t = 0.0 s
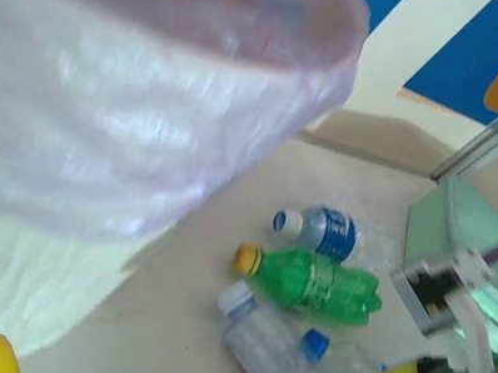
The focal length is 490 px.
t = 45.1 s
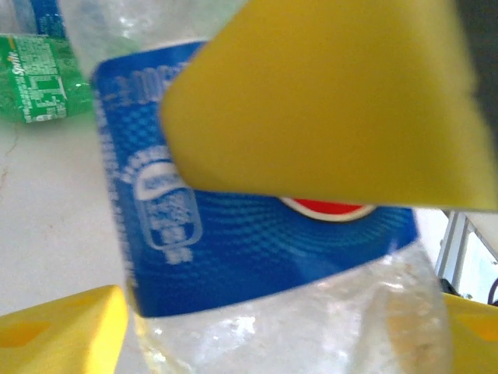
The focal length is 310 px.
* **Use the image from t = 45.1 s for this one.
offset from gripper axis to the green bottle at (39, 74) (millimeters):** 148 left / 51 up
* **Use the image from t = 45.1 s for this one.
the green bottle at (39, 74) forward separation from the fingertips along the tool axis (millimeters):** 152
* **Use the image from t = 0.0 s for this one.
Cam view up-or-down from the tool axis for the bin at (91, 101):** up
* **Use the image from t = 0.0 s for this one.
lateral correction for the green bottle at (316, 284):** right
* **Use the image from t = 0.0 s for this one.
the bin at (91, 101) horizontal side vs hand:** left
